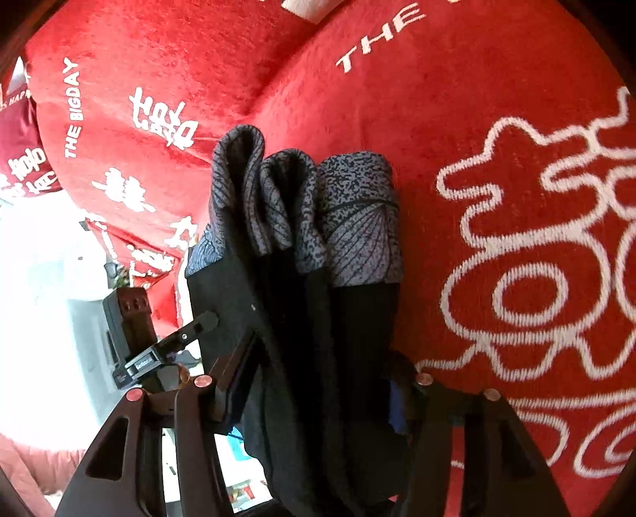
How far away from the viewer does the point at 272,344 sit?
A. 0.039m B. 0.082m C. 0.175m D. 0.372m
B
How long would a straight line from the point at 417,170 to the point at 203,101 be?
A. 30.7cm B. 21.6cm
A
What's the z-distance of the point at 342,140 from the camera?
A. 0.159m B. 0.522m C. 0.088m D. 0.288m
A
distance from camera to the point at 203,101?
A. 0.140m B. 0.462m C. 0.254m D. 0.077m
C
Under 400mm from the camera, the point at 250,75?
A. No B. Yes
B
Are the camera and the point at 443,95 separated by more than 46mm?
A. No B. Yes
B
